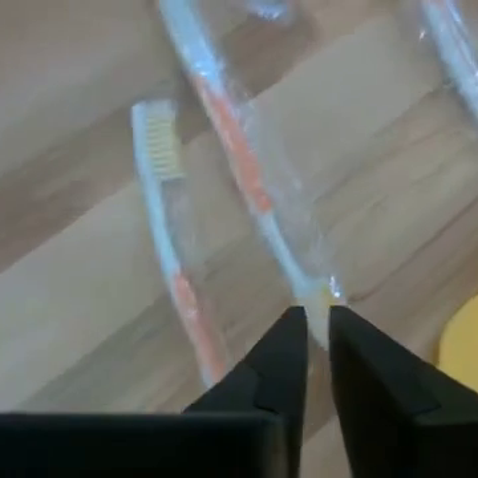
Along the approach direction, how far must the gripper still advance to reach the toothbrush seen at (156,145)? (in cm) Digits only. 7.5
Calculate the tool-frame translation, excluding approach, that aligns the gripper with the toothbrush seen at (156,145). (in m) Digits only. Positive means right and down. [-0.061, -0.034]
